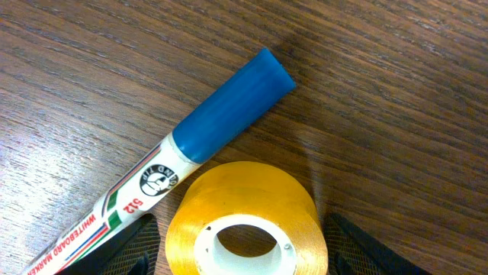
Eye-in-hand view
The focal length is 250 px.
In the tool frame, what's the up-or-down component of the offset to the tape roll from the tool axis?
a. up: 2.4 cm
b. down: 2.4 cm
a
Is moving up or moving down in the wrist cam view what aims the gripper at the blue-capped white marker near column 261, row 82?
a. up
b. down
a
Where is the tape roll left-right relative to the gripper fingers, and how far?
right: 0.1 cm
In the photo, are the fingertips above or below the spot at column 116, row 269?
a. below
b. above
b
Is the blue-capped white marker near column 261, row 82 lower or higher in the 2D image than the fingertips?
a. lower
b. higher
b
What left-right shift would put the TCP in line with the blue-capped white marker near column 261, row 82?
right: 0.6 cm
